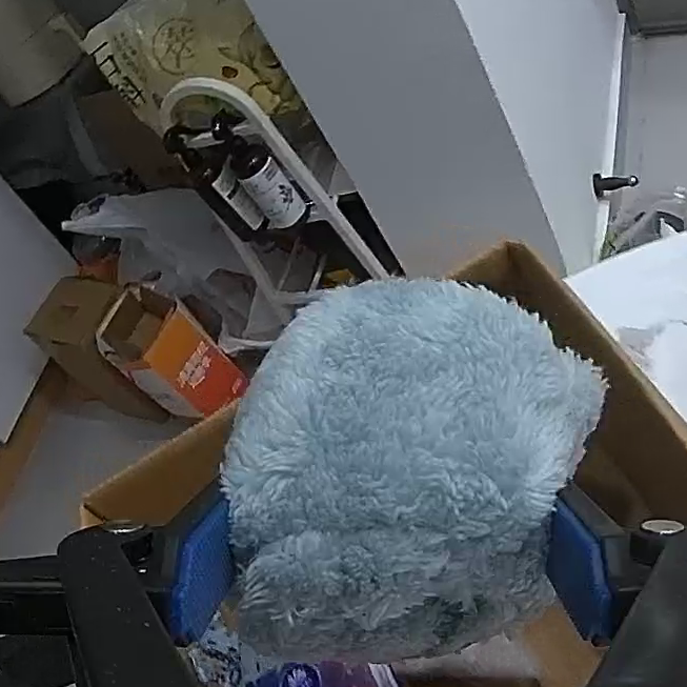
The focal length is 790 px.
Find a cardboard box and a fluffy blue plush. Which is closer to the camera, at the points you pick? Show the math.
Cardboard box: at (147, 330), depth ≈ 131.9 cm
Fluffy blue plush: at (410, 430), depth ≈ 12.3 cm
Depths: 12.3 < 131.9
Closer: fluffy blue plush
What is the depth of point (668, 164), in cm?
143.1
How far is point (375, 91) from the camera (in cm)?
94.4
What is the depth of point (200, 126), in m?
1.029
